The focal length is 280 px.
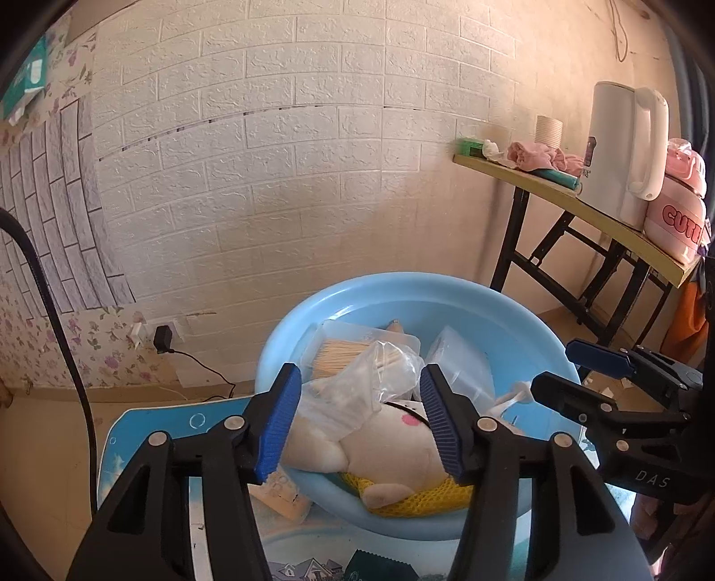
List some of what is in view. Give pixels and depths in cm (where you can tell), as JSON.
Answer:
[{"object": "blue basin", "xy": [514, 309], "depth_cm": 24.4}, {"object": "yellow mesh", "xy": [416, 503]}]

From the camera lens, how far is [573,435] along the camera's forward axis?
125 millimetres

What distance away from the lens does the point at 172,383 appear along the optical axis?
76.1 cm

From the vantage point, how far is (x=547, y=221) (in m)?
0.792

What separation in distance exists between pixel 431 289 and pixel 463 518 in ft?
0.746

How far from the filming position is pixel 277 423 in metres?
0.082

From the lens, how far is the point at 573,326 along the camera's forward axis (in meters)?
1.143

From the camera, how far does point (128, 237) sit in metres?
0.475

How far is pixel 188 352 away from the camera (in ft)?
2.326

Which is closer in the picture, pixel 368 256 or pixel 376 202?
pixel 376 202

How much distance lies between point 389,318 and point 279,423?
0.219m

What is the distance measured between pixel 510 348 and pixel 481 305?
0.054m

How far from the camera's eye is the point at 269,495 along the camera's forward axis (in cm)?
16.2

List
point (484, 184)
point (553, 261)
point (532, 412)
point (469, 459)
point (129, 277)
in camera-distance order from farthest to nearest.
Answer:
point (553, 261), point (484, 184), point (129, 277), point (532, 412), point (469, 459)

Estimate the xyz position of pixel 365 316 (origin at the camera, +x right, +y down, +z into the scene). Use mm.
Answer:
(6, 18, 284)

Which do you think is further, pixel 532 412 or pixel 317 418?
pixel 532 412

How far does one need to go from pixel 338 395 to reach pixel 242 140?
1.774 ft

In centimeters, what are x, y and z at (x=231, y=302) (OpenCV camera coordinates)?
(-33.5, 0.9, 66.4)
